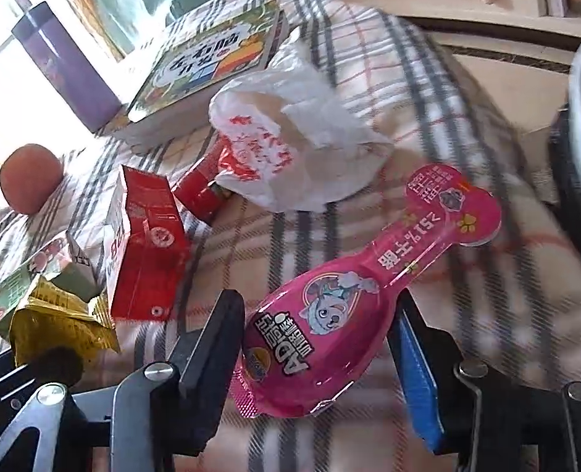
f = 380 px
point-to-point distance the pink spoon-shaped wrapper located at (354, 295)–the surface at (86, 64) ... 48.0 cm.
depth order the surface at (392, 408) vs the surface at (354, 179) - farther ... The surface at (354, 179).
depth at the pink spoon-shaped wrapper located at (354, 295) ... 10.8 cm.
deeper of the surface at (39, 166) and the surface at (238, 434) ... The surface at (39, 166).
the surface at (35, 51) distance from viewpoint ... 36.4 cm.
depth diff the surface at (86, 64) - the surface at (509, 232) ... 28.9 cm.
